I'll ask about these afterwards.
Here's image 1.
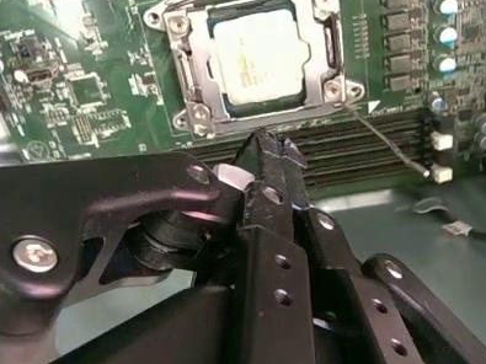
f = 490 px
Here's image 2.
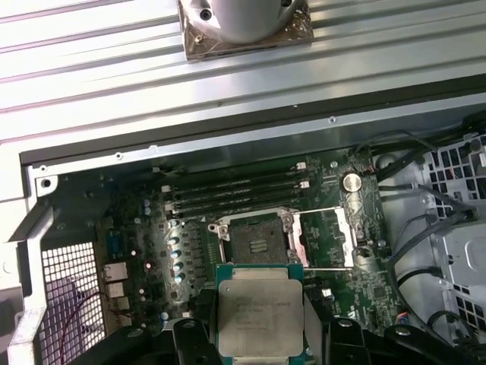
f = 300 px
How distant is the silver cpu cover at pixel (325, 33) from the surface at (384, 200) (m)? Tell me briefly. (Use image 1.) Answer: ~0.104 meters
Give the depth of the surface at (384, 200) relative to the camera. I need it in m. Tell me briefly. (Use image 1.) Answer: Maybe 0.285 meters.
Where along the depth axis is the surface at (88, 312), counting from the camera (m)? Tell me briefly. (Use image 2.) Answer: Around 0.271 meters.
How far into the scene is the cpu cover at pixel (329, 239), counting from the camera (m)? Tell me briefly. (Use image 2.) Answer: About 0.331 meters.
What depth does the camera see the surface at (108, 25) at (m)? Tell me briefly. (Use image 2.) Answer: About 0.379 meters from the camera.
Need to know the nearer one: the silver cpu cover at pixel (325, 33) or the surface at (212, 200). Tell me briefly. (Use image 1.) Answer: The surface at (212, 200), by the look of it.
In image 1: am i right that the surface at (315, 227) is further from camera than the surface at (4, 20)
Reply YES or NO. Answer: NO
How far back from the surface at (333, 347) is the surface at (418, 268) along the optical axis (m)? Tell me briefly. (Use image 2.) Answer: Looks like 0.241 meters.
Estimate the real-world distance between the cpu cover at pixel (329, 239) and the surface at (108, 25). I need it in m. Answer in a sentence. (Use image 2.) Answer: I'd say 0.377 meters.
